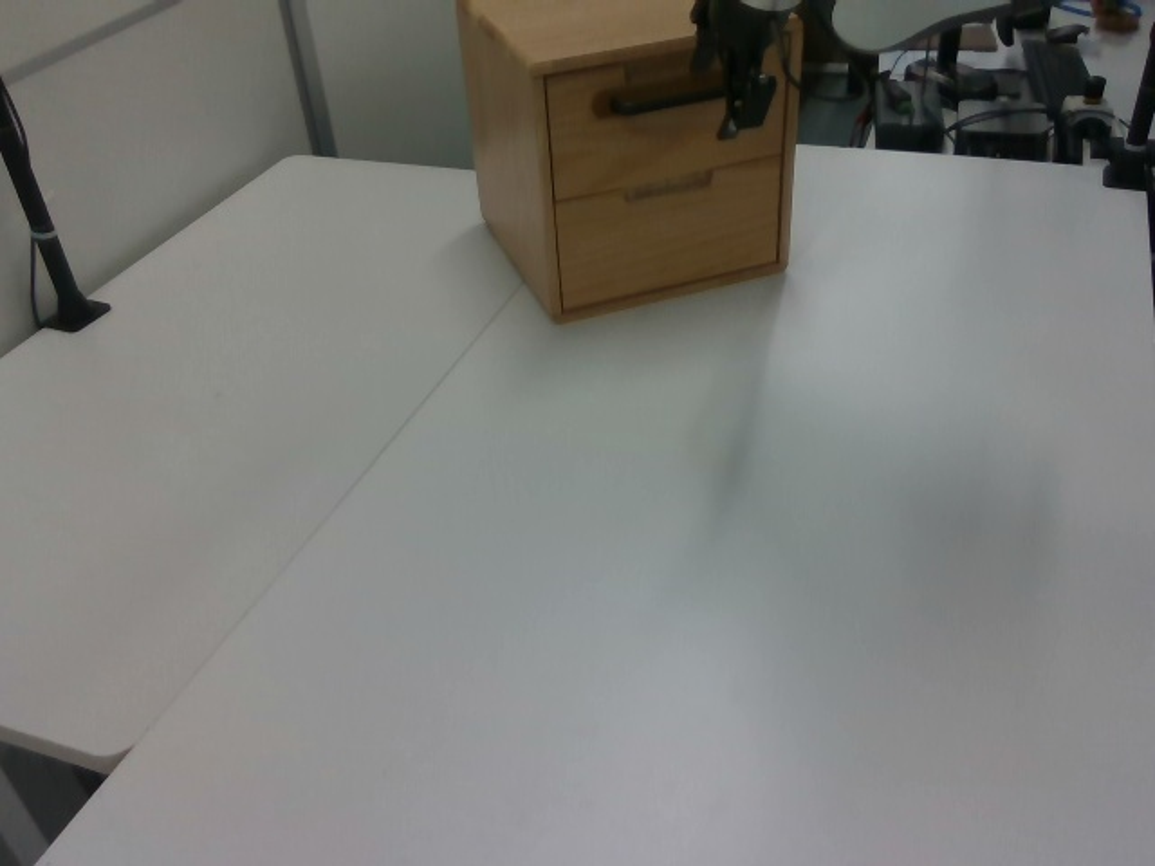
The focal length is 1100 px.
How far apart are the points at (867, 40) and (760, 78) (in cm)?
18.2
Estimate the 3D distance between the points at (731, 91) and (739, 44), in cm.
5.7
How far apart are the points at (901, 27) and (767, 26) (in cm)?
18.4
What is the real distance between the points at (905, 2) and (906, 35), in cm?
3.1
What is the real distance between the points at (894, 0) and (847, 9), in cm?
3.7
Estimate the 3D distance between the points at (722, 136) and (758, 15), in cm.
15.5
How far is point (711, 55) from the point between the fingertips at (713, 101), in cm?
5.0
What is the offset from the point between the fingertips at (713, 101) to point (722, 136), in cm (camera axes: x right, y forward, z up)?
0.7, -2.4, -4.3
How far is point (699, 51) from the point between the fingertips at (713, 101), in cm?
5.4
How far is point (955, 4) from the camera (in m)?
0.861
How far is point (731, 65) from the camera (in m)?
1.092
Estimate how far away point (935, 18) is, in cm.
87.3
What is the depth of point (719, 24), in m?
1.054
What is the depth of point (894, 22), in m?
0.875
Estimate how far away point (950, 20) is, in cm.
87.6
